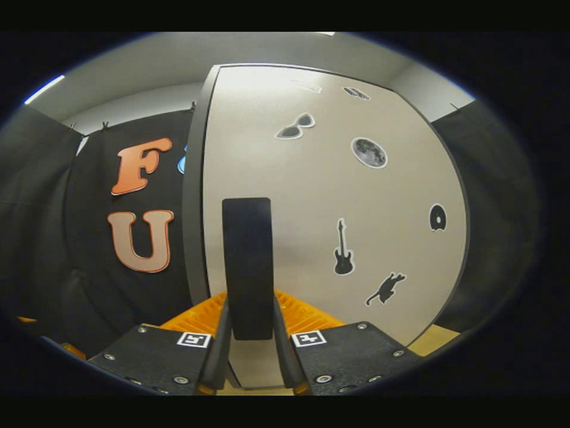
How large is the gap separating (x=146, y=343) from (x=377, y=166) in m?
0.26

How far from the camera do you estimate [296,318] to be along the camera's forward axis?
10.0 cm

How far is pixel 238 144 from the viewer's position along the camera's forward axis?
0.17 metres

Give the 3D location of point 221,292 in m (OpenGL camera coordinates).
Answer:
(-0.052, -0.077, -0.143)

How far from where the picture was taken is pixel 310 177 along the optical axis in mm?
179

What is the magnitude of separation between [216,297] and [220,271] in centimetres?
2.7

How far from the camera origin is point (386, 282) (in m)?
0.18

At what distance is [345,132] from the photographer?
0.645ft

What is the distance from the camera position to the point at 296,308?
0.12 meters

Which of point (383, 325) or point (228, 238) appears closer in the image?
point (228, 238)

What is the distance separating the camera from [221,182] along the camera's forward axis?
0.16 m

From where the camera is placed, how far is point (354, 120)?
0.20m

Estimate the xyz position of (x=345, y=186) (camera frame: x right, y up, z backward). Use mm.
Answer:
(63, 31, -184)

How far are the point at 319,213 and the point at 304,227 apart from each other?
22 mm

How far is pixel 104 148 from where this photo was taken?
33.4 cm

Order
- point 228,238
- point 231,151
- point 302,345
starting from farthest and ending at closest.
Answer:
point 231,151 > point 228,238 > point 302,345

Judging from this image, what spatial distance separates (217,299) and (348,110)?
0.28 m

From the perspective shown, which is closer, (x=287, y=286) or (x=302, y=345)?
(x=302, y=345)

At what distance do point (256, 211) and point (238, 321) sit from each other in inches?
3.59

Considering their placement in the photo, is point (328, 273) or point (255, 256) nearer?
point (255, 256)

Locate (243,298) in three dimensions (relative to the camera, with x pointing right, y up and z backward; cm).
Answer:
(-2.7, -6.7, -11.7)

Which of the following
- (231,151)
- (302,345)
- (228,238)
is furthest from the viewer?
(231,151)

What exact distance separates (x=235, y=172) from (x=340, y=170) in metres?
0.10
